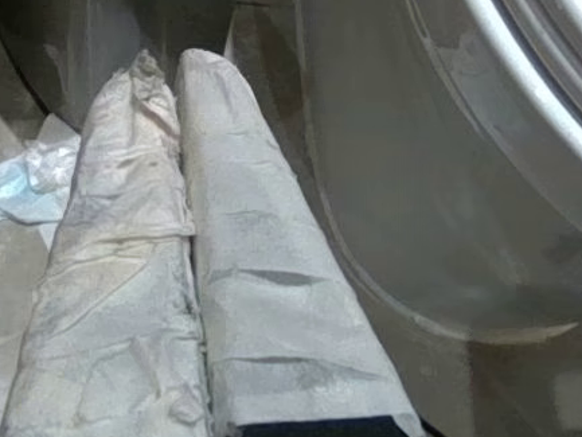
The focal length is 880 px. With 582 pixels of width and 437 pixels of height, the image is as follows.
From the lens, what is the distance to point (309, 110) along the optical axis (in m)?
0.853

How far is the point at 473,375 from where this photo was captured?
2.542ft

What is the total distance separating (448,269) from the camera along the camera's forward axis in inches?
27.13

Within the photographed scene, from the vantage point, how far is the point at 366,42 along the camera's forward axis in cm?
69.1

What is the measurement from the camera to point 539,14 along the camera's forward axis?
1.280 ft

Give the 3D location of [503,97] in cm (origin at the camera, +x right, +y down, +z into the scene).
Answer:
(9.2, -5.5, 41.5)

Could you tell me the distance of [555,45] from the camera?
0.387m

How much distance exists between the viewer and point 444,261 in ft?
2.261

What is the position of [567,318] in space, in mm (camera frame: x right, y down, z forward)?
(168, 61, 607)

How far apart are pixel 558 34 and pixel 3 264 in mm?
546

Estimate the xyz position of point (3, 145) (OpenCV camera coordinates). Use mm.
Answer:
(-280, -69, 815)

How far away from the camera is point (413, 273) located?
0.739m

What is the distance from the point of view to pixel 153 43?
69.3 centimetres
